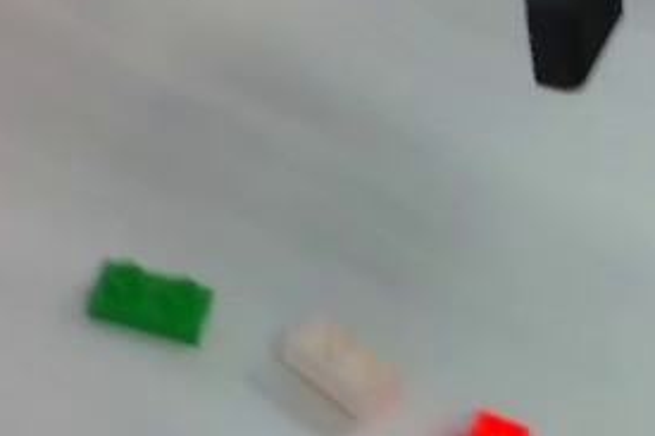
Can you tell me if the white block at (322, 351) is right or left of the green block at (170, 306) in this shot?
right
In terms of width, is the green block at (170, 306) larger than 4 cm? True or false?
false
